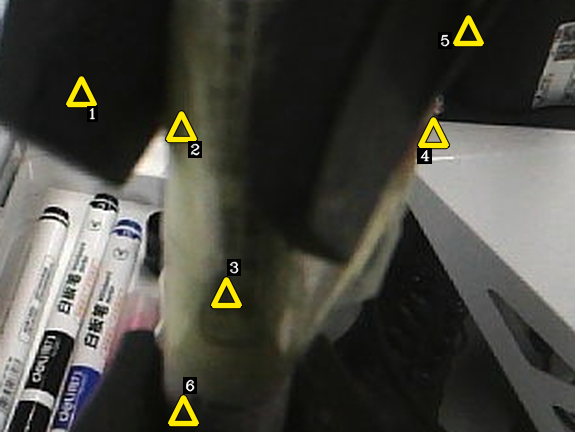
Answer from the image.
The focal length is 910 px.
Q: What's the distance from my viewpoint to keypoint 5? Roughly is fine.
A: 83 millimetres
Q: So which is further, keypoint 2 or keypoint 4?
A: keypoint 4
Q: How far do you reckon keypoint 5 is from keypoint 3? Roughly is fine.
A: 33 millimetres
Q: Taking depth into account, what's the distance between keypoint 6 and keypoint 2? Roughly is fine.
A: 31 millimetres
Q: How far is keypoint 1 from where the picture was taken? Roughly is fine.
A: 76 millimetres
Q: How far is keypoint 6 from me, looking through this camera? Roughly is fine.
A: 96 millimetres
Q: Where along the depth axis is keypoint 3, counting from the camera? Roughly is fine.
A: 88 millimetres
